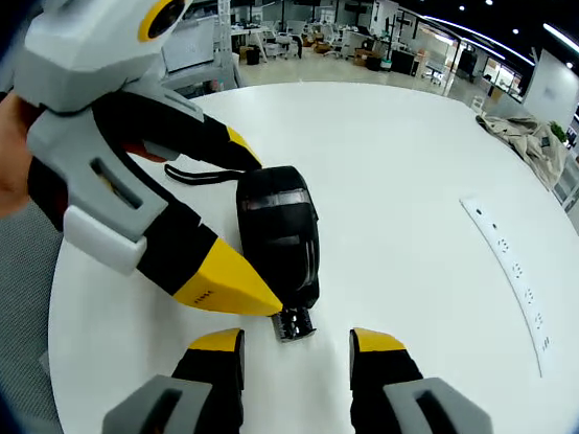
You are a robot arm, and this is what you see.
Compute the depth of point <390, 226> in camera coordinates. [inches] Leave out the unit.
8.3
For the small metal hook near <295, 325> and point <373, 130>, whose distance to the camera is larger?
point <373, 130>
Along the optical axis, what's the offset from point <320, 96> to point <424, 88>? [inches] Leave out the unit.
104.2
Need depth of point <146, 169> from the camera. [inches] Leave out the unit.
10.7
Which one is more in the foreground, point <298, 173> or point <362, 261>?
point <298, 173>
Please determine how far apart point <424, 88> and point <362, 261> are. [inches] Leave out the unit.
178.4
